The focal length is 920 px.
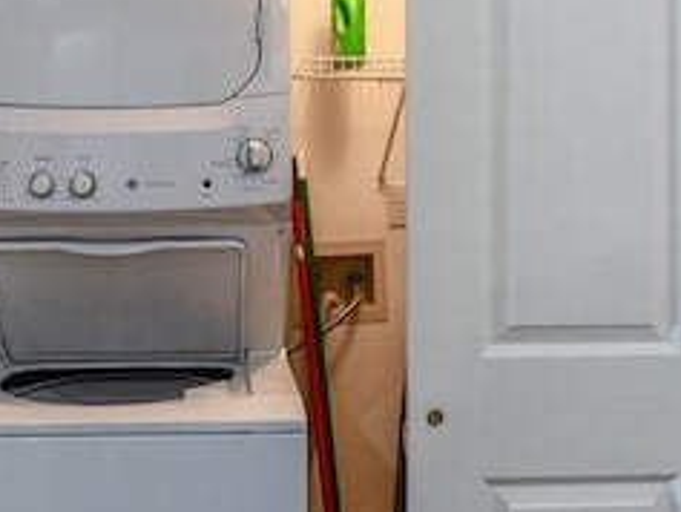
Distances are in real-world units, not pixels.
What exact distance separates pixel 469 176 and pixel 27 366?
101 centimetres

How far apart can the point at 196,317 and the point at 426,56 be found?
29.8 inches

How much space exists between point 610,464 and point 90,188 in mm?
971

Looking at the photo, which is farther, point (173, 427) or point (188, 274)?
point (188, 274)

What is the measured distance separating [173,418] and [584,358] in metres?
0.67

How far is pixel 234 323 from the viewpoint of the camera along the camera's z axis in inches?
74.6

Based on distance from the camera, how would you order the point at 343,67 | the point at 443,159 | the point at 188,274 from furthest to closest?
1. the point at 343,67
2. the point at 188,274
3. the point at 443,159

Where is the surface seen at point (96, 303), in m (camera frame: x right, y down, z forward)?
(-0.49, 0.09, 1.80)

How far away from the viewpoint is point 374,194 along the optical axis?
8.17ft

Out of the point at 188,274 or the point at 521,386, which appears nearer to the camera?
the point at 521,386

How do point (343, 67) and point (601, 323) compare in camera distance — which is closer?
point (601, 323)

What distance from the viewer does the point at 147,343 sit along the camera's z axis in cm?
190

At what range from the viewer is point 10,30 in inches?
61.4

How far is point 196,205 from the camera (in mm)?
1619

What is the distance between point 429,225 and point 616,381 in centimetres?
39

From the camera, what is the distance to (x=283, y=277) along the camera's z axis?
1.86 meters

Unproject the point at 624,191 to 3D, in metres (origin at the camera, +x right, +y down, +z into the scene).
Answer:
(0.45, -0.11, 1.49)

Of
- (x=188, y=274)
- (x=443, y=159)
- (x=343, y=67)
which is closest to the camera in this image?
(x=443, y=159)

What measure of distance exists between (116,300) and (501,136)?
0.83m

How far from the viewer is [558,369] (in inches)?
59.2

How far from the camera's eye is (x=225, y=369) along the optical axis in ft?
6.32

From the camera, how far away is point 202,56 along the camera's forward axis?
63.3 inches

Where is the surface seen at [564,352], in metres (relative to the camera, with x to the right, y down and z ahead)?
(0.35, 0.15, 1.50)
